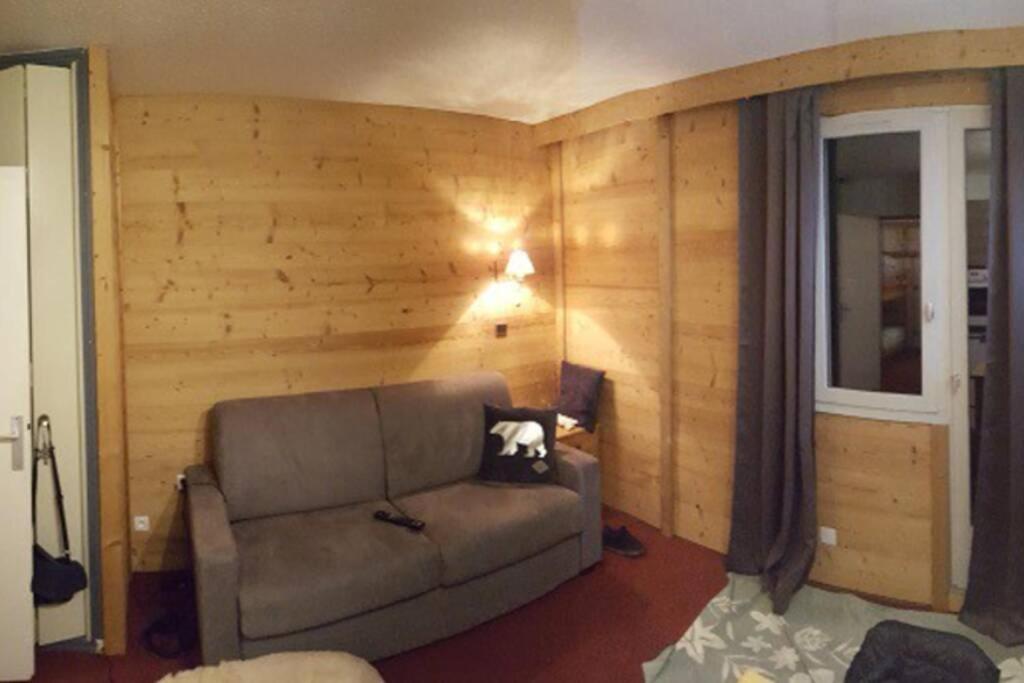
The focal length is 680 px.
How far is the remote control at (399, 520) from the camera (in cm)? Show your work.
Edges: (373, 512), (425, 527)
Actual size across the view ≈ 23.9 cm
Size in pixels = √((425 − 373)² + (527 − 512)²) = 54 px
Depth = focal length × actual size ÷ size in pixels = 680 × 23.9 ÷ 54 = 301.0 cm
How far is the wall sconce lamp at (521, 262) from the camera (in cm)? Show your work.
Edges: (519, 248), (519, 280)
Actual size across the view ≈ 19.9 cm
Size in pixels = 280 − 248 = 32 px
Depth = focal length × actual size ÷ size in pixels = 680 × 19.9 ÷ 32 = 422.9 cm
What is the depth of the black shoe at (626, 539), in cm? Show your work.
Edges: (602, 535), (645, 548)
Actual size across the view ≈ 24.4 cm
Size in pixels = √((645 − 602)² + (548 − 535)²) = 45 px
Depth = focal length × actual size ÷ size in pixels = 680 × 24.4 ÷ 45 = 368.7 cm
